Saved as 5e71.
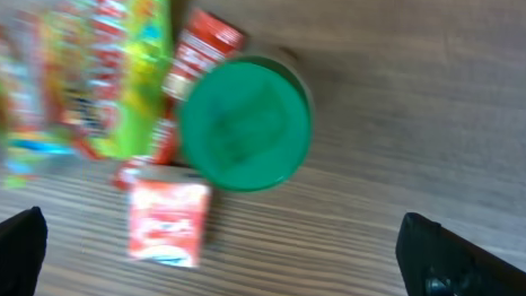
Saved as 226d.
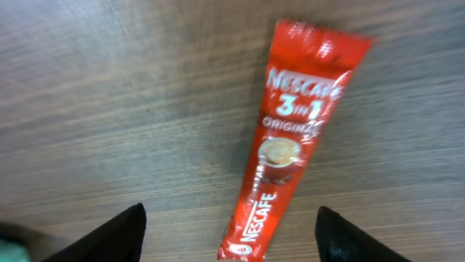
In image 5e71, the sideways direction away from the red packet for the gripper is right.
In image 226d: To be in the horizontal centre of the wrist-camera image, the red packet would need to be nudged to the left.
